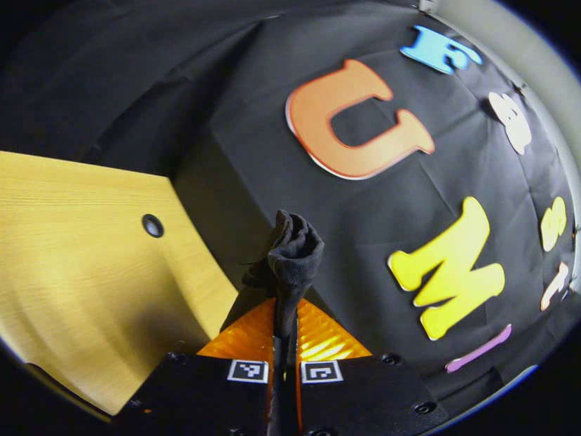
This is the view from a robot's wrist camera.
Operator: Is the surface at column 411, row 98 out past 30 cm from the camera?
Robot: Yep.
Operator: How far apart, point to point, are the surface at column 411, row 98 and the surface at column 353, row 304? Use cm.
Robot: Close to 56.8 cm.
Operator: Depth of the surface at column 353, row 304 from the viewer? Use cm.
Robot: Depth: 42.8 cm.
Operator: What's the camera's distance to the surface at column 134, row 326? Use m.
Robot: Roughly 0.200 m.
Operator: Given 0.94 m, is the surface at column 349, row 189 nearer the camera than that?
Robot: Yep.
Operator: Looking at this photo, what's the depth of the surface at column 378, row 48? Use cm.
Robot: Its depth is about 43.6 cm.
